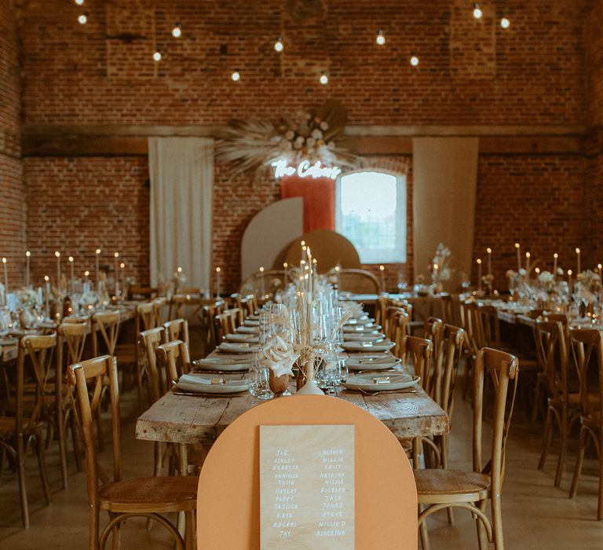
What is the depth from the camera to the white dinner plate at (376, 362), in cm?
351.0
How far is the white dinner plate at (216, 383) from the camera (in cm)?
291.0
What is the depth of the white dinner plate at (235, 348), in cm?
410.5
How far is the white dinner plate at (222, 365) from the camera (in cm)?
346.7
